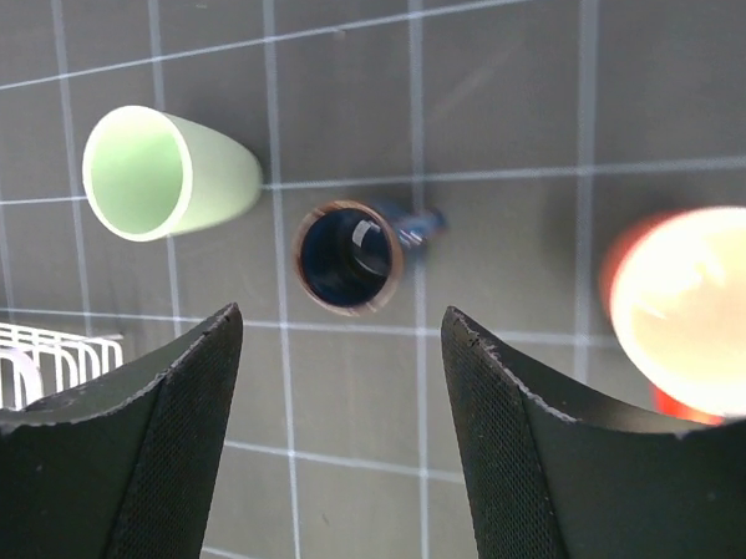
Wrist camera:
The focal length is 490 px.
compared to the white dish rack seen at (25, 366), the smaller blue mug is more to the right in this shot.
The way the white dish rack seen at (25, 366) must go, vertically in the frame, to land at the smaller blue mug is up.
